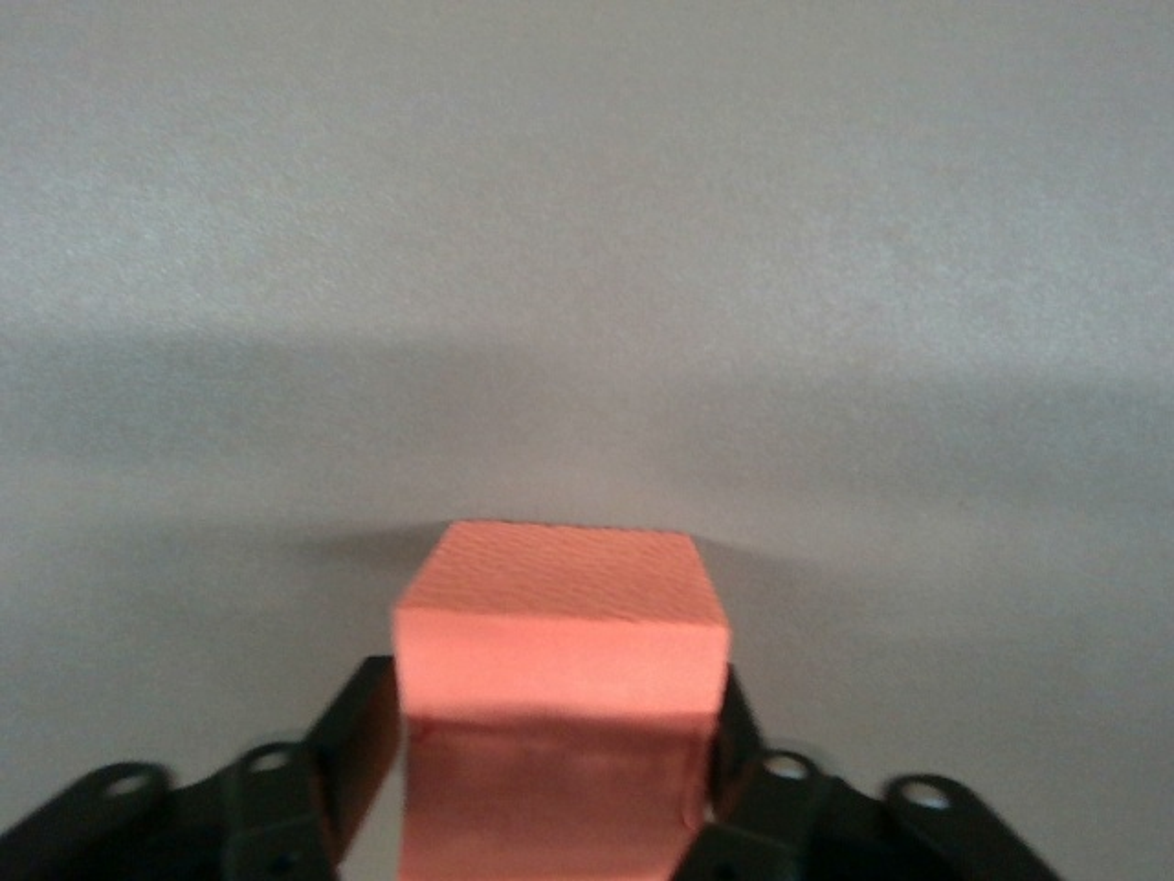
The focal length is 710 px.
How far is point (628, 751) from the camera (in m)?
0.133
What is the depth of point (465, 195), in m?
0.167
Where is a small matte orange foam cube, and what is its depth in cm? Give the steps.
Location: (564, 650)
Edges: (402, 701), (719, 701)
Size in the image = 719 - 402 = 317 px
True size ≈ 5.8 cm
Distance from the camera = focal length · true size / size in the image = 710 · 5.8 / 317 = 13.0 cm
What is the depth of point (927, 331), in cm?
17.0
